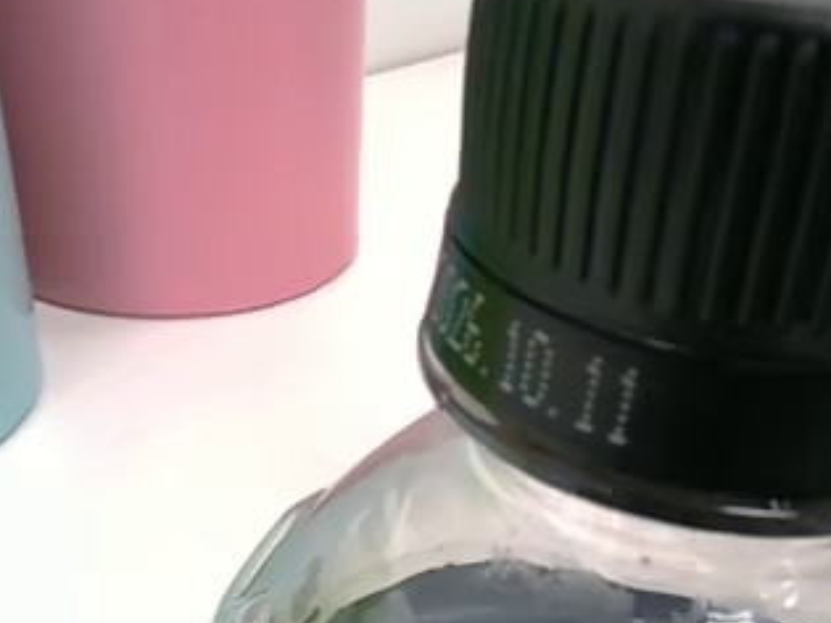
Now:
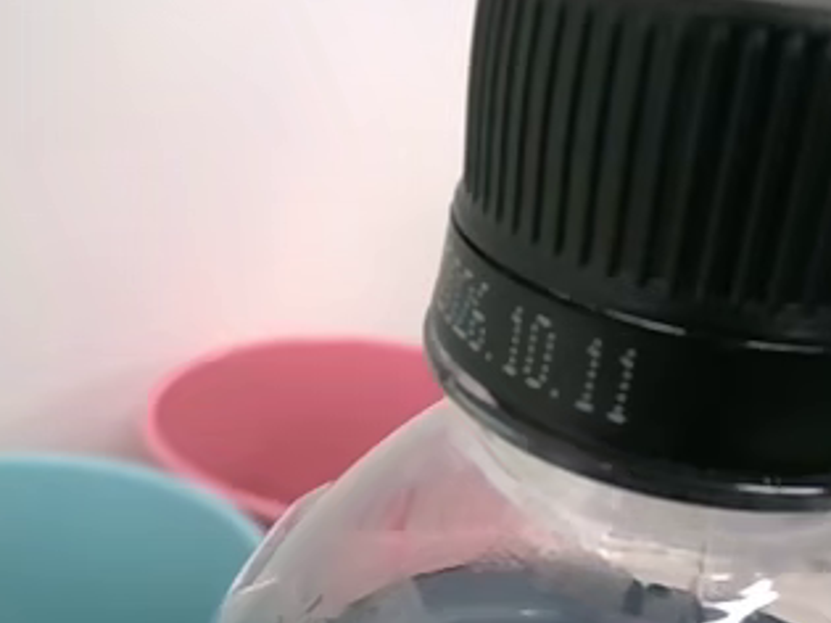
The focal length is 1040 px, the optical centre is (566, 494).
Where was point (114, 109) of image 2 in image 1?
out of view
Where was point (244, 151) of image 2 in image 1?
out of view
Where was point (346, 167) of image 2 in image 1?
out of view
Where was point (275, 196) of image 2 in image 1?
out of view
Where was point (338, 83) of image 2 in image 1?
out of view
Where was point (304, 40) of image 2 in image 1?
out of view
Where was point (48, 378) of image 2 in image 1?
out of view
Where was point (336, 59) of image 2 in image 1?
out of view
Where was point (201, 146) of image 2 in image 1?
out of view
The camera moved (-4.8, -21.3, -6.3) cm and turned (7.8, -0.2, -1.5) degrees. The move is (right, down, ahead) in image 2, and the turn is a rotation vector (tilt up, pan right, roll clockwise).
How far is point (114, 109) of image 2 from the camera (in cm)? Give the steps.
In image 1: out of view, so can't triangulate
Depth by eye ~ 39.6 cm
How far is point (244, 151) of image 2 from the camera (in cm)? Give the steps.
In image 1: out of view, so can't triangulate
Depth by eye ~ 45.6 cm
